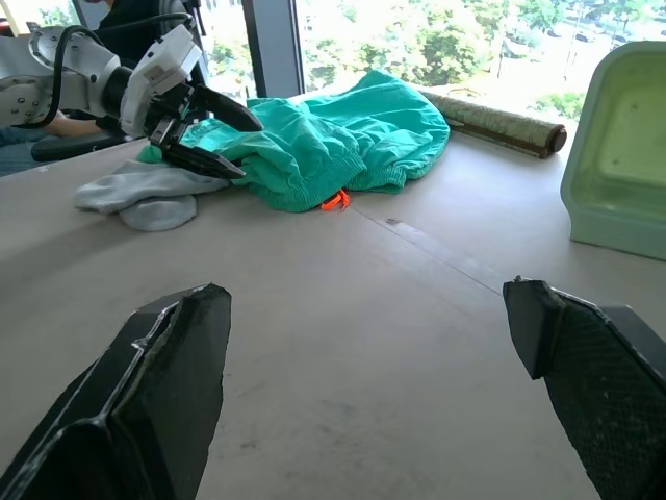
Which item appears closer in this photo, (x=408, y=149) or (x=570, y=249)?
(x=570, y=249)

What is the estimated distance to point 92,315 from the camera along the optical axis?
0.311 m

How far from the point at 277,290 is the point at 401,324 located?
0.324ft

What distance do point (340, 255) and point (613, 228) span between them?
0.218 meters

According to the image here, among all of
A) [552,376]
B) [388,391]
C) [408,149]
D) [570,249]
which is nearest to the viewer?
[552,376]

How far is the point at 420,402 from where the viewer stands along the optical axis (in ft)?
0.737

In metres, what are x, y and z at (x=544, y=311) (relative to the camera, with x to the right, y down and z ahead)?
(0.043, 0.013, 0.082)

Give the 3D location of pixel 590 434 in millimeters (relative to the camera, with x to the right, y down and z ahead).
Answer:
(47, 34, 73)

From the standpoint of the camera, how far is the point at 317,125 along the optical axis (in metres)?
0.463

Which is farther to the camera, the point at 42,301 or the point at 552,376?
the point at 42,301

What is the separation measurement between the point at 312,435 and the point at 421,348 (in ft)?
0.279

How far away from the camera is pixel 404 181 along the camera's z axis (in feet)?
1.426

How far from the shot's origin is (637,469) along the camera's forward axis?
0.204 ft

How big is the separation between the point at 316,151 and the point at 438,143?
169 mm

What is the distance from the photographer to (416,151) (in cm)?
47.8

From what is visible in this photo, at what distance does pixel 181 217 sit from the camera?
0.413m

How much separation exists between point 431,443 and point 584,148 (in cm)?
28.8

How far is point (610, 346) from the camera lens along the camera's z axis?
0.068m

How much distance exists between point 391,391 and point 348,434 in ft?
0.116

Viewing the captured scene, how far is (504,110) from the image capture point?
1.698ft

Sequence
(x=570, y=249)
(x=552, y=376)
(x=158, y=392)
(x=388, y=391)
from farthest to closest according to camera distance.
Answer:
(x=570, y=249)
(x=388, y=391)
(x=552, y=376)
(x=158, y=392)

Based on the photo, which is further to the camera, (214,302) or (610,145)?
(610,145)

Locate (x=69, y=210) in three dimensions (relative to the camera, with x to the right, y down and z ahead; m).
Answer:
(-0.295, -0.040, 0.450)
